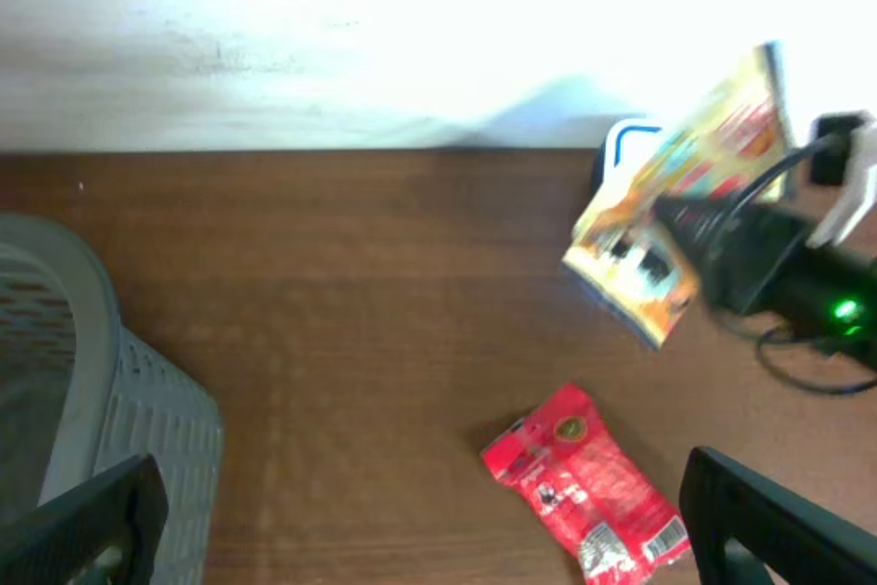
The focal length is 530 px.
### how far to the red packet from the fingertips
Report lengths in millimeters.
About 393 millimetres.

